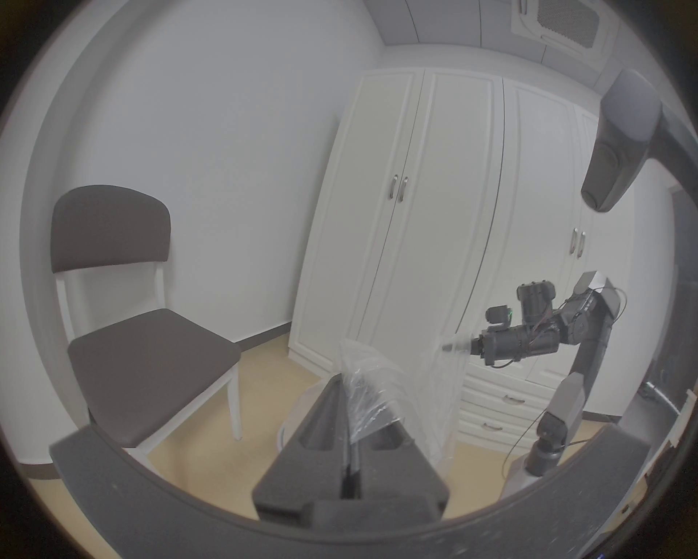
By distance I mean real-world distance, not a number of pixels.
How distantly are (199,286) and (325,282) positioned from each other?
586mm

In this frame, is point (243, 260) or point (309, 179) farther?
point (309, 179)

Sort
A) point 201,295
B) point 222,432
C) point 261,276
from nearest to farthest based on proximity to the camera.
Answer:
point 222,432
point 201,295
point 261,276

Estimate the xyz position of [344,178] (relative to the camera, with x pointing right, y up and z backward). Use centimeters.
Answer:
(-2.2, 48.5, -84.1)

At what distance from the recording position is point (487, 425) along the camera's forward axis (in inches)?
24.15

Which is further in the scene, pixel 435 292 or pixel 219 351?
pixel 435 292

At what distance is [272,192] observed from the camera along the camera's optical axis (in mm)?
880

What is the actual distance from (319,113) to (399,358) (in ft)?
4.709

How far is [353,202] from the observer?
82.9 centimetres

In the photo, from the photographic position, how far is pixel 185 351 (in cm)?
35.5

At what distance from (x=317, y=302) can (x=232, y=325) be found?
0.496m

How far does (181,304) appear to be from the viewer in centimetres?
62.7

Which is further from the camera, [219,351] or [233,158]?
[233,158]

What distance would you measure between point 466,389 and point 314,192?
4.494ft

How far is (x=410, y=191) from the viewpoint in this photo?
0.716 metres

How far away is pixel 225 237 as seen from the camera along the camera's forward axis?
73.7 cm

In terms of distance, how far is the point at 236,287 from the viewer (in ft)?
2.875

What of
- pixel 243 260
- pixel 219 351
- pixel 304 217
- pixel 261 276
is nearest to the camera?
pixel 219 351

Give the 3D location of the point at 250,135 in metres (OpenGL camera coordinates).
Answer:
(-0.435, 0.633, -0.642)

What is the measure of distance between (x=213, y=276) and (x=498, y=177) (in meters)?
1.272

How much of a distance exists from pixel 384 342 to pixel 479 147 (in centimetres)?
93.3

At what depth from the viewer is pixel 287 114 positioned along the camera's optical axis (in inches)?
29.27

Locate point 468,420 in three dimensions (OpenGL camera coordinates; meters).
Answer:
(0.559, -0.663, -0.656)
